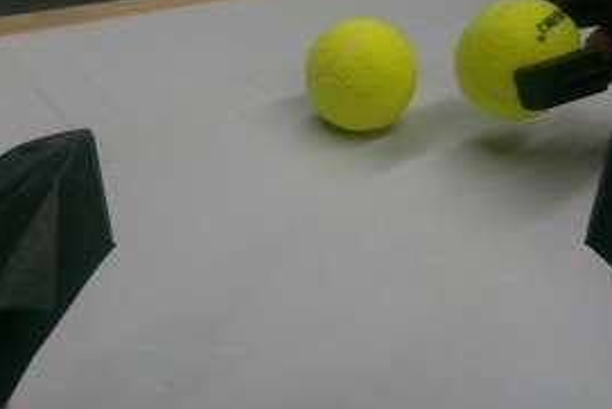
Let's figure out how wide the tennis ball at (362, 64) is.
=> I'd estimate 2.5 inches.
camera to the tennis ball at (362, 64) distance pls
=> That's 10.5 inches.
